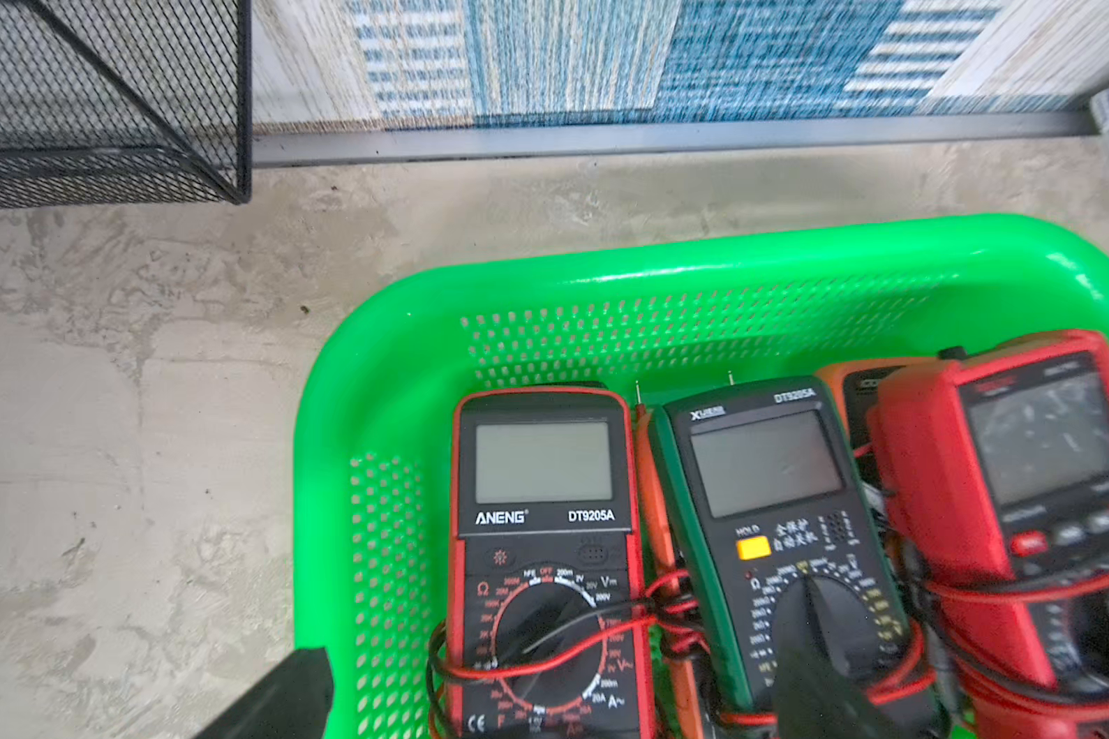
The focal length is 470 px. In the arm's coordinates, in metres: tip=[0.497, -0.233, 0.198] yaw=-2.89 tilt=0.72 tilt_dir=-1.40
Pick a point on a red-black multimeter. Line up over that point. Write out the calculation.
Red-black multimeter: at (543, 542)
Where the gripper would land: (538, 600)
Offset right in the picture: about 0.002 m
Offset up in the picture: about 0.021 m
Picture right, in the arm's axes = (cos(yaw), sin(yaw)) = (cos(-2.89), sin(-2.89)) = (-0.969, -0.249)
Picture up, in the arm's axes = (-sin(yaw), cos(yaw)) = (0.249, -0.969)
Move = offset right * picture right + offset up * picture up = 0.002 * (-0.969, -0.249) + 0.021 * (0.249, -0.969) = (0.003, -0.021) m
New position = tip + move = (0.497, -0.233) + (0.003, -0.021) = (0.500, -0.254) m
Length of the move = sqrt(0.003^2 + (-0.021)^2) = 0.021 m
Lined up before moving (within 0.02 m)? 0.021 >= 0.02, so no
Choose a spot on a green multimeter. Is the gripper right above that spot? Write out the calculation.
Green multimeter: at (770, 507)
Where the gripper would land: (538, 600)
Offset right in the picture: about 0.097 m
Offset up in the picture: about 0.034 m
Picture right, in the arm's axes = (cos(yaw), sin(yaw)) = (cos(-2.89), sin(-2.89)) = (-0.969, -0.249)
Picture up, in the arm's axes = (-sin(yaw), cos(yaw)) = (0.249, -0.969)
Move = offset right * picture right + offset up * picture up = 0.097 * (-0.969, -0.249) + 0.034 * (0.249, -0.969) = (-0.086, -0.057) m
New position = tip + move = (0.497, -0.233) + (-0.086, -0.057) = (0.411, -0.290) m
Length of the move = sqrt((-0.086)^2 + (-0.057)^2) = 0.103 m
Lined up (within 0.02 m)? 0.103 >= 0.02, so no
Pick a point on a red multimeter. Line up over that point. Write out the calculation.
Red multimeter: at (1038, 472)
Where the gripper would land: (538, 600)
Offset right in the picture: about 0.180 m
Offset up in the picture: about 0.044 m
Picture right, in the arm's axes = (cos(yaw), sin(yaw)) = (cos(-2.89), sin(-2.89)) = (-0.969, -0.249)
Picture up, in the arm's axes = (-sin(yaw), cos(yaw)) = (0.249, -0.969)
Move = offset right * picture right + offset up * picture up = 0.180 * (-0.969, -0.249) + 0.044 * (0.249, -0.969) = (-0.163, -0.087) m
New position = tip + move = (0.497, -0.233) + (-0.163, -0.087) = (0.334, -0.320) m
Length of the move = sqrt((-0.163)^2 + (-0.087)^2) = 0.185 m
Lined up before moving (within 0.02 m)? 0.185 >= 0.02, so no
